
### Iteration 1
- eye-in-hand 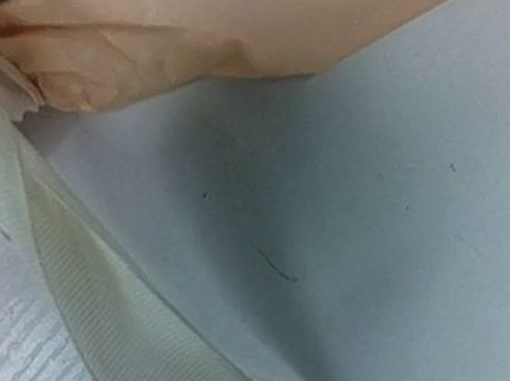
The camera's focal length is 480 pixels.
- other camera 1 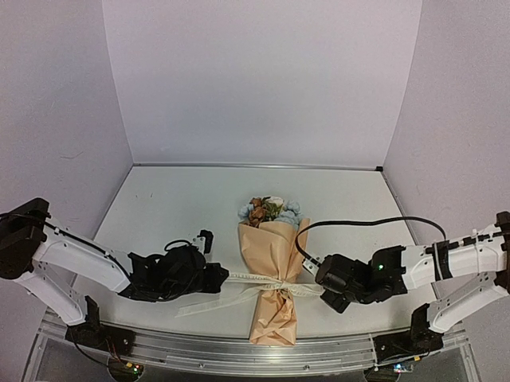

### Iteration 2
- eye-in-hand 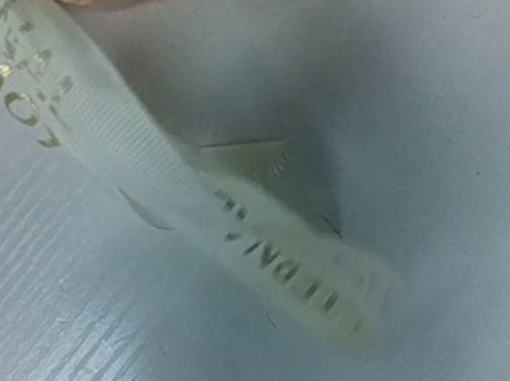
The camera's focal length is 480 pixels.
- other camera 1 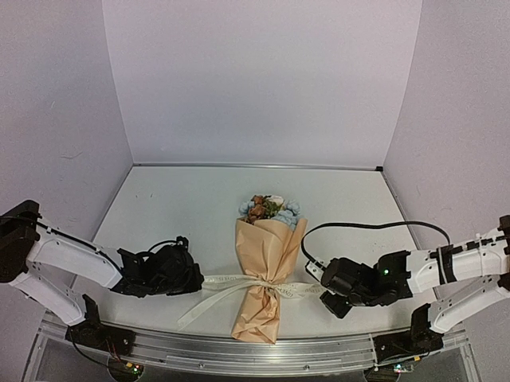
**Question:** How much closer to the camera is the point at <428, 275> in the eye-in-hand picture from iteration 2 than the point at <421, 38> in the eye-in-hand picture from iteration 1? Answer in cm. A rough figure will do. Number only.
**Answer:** 3

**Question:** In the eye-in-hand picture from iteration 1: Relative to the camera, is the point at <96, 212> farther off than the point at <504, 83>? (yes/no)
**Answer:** No.

